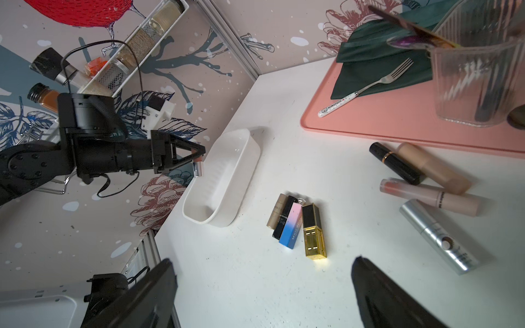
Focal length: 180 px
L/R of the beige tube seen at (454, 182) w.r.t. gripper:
right
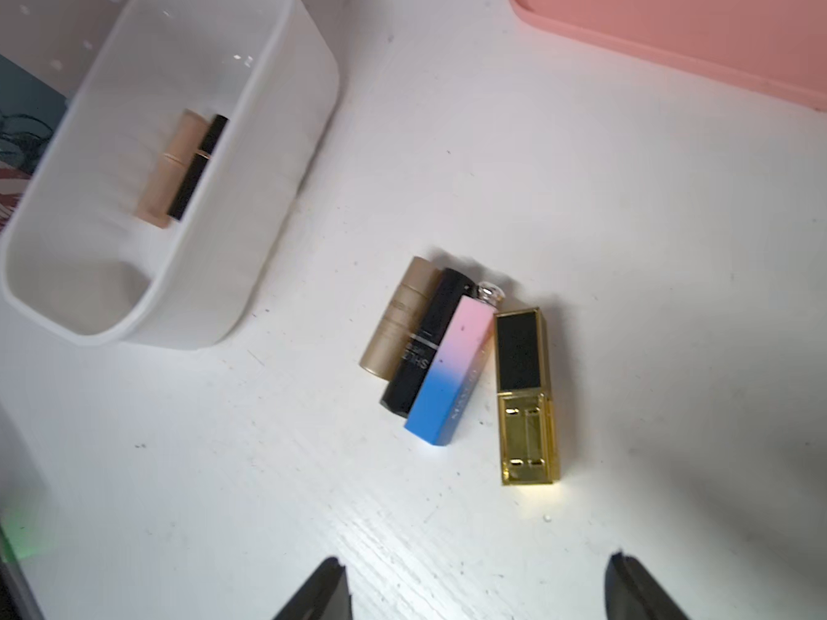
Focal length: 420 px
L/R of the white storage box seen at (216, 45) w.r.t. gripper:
left
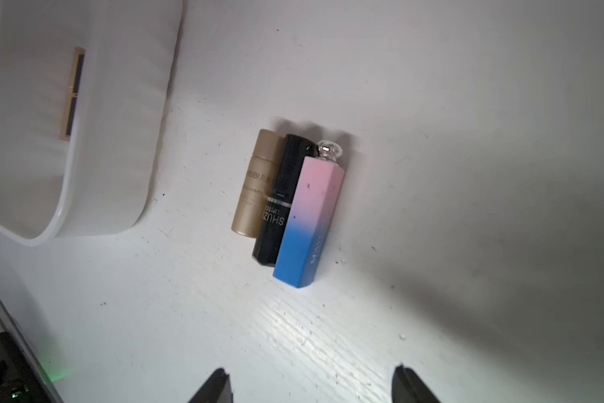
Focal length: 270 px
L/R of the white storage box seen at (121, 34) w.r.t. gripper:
left
